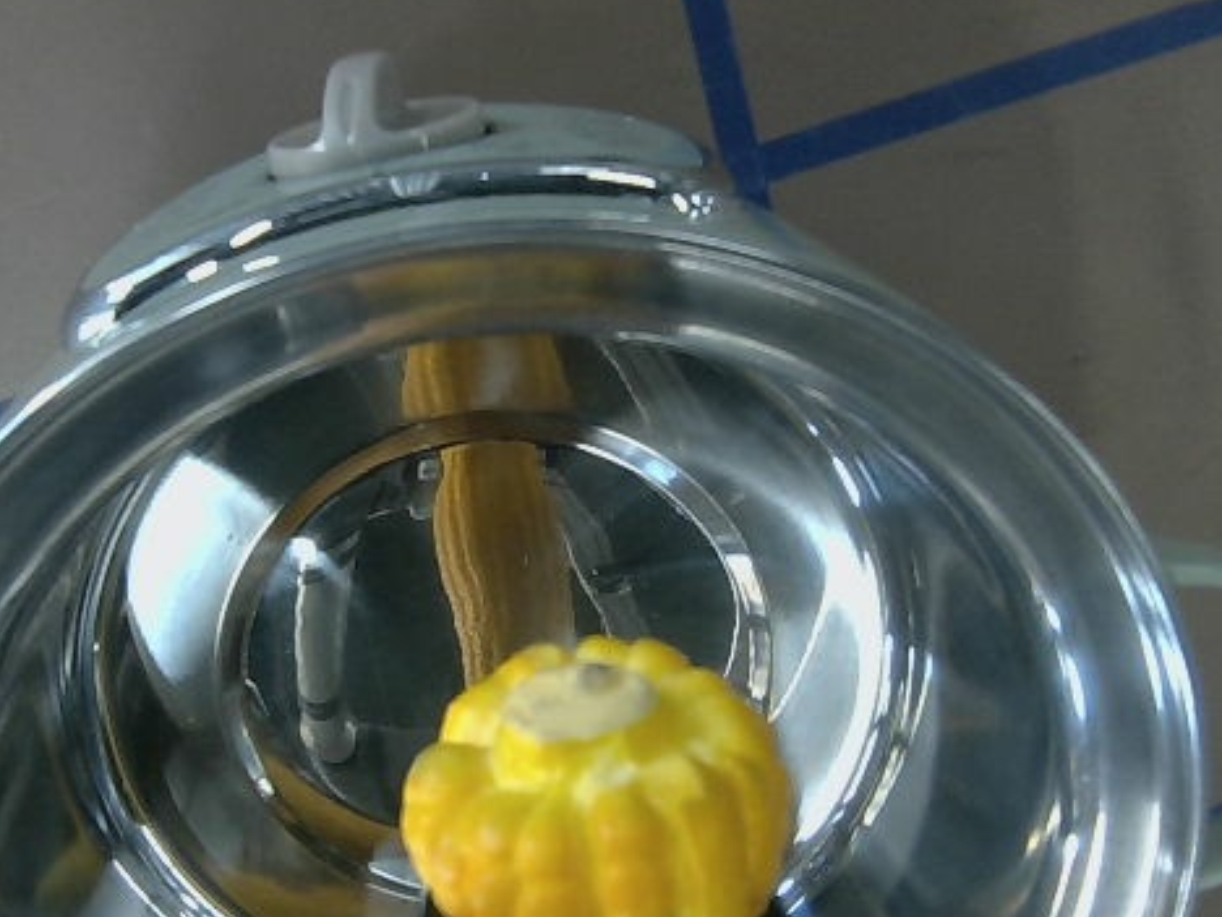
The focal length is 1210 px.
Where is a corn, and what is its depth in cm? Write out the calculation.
Pixel: (594, 813)
Endpoints: (426, 885), (774, 885)
Size in the image = 774 − 426 = 348 px
Real size ≈ 4.0 cm
Depth = focal length × real size / size in the image = 1210 × 4.0 / 348 = 13.9 cm
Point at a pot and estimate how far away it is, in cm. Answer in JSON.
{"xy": [160, 657], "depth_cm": 27.9}
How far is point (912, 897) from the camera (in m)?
0.273
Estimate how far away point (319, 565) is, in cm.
29.5
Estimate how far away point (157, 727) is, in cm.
28.1
